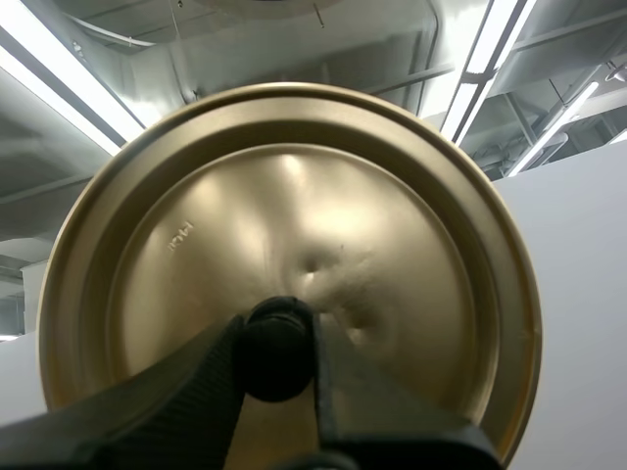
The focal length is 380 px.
(1) How long would a straight line from the gold lid near (293, 246) to pixel (602, 130) be? Spell it out. (Use None if it's out of view.)
Solution: Five thousand two hundred fifty-nine millimetres
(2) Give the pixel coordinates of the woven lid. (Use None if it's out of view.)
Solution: None
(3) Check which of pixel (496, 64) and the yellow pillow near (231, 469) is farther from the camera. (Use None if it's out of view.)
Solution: None
